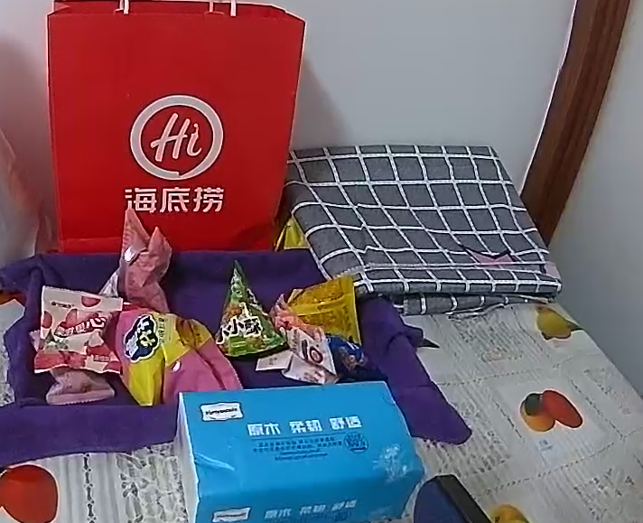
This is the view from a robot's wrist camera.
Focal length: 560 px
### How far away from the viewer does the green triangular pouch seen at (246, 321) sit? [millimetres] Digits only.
456

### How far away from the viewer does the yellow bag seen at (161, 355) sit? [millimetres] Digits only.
387

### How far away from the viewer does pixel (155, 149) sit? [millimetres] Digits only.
481

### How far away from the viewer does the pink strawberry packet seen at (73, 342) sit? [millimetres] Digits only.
377

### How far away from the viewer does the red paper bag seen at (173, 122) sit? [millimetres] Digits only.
473

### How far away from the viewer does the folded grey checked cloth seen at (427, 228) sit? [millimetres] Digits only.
656

